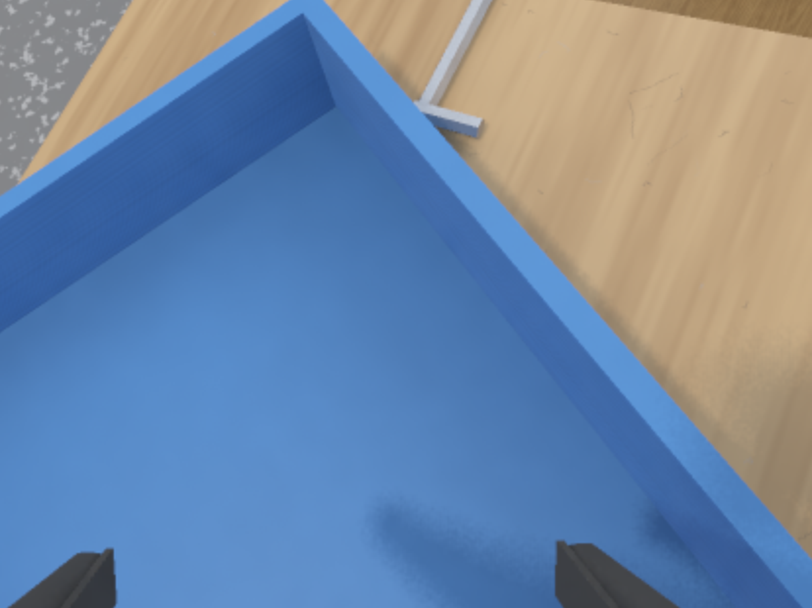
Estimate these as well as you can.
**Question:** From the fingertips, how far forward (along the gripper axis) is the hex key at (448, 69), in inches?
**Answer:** Still 5.6 inches.

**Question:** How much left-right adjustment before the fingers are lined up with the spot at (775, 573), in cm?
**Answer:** Just about 8.5 centimeters right.

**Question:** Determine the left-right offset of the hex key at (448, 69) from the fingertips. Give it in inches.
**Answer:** It comes to 1.6 inches right.

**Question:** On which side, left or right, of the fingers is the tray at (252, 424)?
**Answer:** The answer is left.

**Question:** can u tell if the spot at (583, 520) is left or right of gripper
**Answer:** Right.

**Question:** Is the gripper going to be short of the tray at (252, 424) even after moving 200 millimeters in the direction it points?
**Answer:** No.

